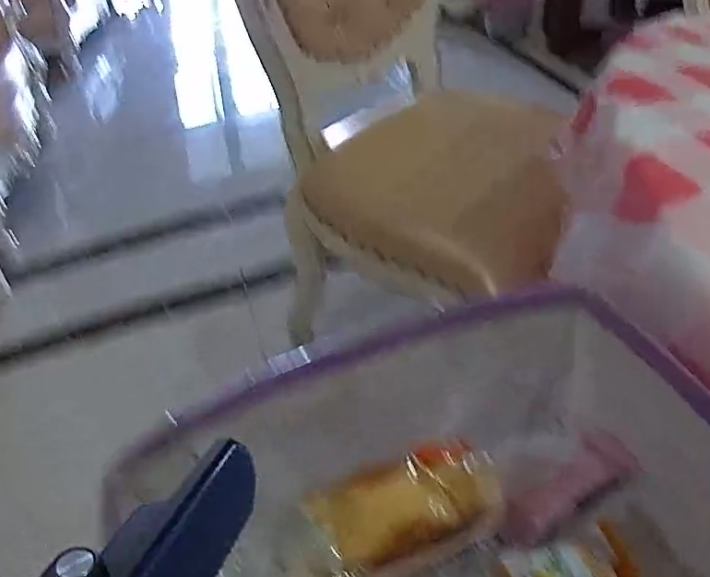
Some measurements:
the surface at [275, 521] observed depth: 0.3 m
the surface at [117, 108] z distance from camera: 2.3 m
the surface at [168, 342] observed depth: 1.3 m
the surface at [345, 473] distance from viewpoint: 0.3 m
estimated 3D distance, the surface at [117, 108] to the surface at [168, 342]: 1.6 m
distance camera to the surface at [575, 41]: 2.5 m
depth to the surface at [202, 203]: 1.7 m
